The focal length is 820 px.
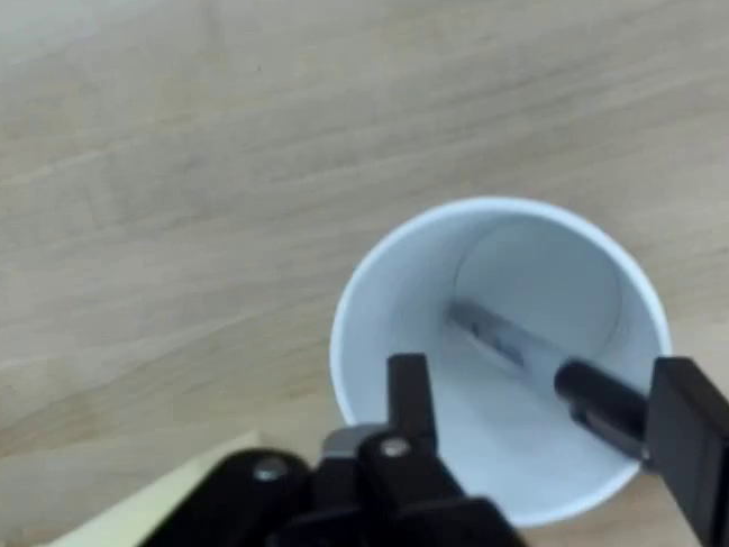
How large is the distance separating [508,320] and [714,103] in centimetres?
10.3

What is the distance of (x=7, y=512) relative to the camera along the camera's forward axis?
410mm

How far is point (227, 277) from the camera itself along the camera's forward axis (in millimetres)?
352

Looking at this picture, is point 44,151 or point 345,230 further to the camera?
point 44,151

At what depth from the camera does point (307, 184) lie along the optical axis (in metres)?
0.334

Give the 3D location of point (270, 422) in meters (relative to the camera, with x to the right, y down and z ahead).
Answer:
(-0.041, 0.065, 0.357)

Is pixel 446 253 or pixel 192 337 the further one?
pixel 192 337

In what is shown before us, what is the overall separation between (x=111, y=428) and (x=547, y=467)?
22.7 cm

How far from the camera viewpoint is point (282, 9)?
32.6 cm

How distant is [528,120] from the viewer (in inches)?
11.97

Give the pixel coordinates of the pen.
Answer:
(527, 355)

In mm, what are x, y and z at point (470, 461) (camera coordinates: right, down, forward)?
(31, 56, 240)

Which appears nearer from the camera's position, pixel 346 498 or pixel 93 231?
pixel 346 498

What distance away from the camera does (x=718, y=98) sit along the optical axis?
0.930ft

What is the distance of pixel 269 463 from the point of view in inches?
4.57

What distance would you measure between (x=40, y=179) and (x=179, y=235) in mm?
70

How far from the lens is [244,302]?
35.1 centimetres

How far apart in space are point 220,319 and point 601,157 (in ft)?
0.558
